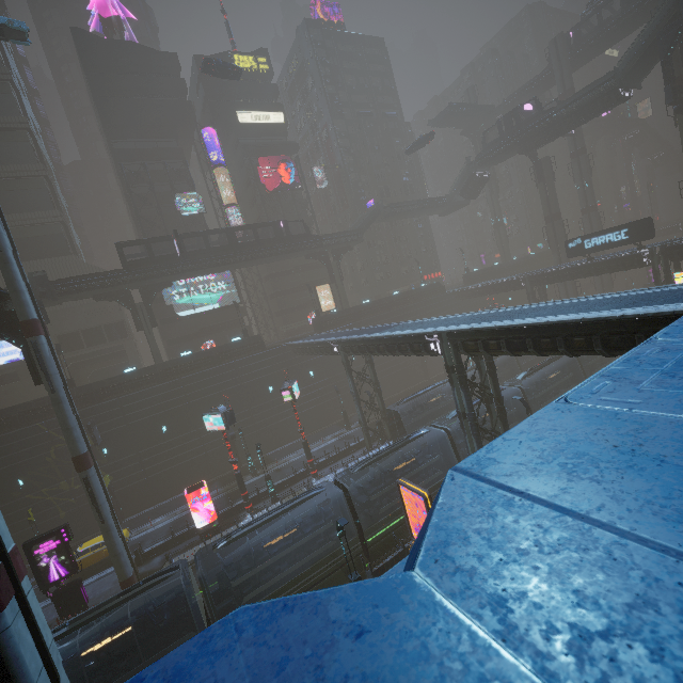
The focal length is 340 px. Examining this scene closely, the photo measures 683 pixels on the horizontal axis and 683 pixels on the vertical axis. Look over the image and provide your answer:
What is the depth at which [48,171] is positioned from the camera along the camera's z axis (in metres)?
47.1

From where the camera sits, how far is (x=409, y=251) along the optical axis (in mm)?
67562

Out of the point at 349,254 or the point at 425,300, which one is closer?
the point at 425,300

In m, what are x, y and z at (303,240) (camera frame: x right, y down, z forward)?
(-5.04, -13.41, 45.41)

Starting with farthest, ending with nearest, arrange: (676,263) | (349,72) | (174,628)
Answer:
(349,72)
(676,263)
(174,628)

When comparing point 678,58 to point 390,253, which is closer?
point 678,58

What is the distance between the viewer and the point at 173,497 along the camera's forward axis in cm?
3641

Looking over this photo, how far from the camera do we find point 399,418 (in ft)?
97.8

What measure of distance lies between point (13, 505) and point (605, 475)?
4469cm

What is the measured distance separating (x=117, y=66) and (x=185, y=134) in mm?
10254

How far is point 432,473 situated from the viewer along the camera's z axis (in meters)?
24.7

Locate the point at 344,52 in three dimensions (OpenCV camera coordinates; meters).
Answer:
(0.48, -52.38, 61.97)

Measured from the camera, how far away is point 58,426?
107ft

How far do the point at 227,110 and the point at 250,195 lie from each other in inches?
477

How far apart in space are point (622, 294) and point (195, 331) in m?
46.8

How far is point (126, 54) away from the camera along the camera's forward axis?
45.3 meters

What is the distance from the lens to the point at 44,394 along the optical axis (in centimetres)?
4362

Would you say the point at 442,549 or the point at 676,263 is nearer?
the point at 442,549

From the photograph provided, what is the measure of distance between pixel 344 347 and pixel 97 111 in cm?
4548

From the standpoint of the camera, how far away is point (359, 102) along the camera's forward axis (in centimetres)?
6309

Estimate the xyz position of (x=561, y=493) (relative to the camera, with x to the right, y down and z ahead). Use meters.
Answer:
(0.77, 0.53, 1.19)

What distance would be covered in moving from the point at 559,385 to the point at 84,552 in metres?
43.9

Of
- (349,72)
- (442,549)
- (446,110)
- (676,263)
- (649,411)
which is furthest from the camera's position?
(349,72)
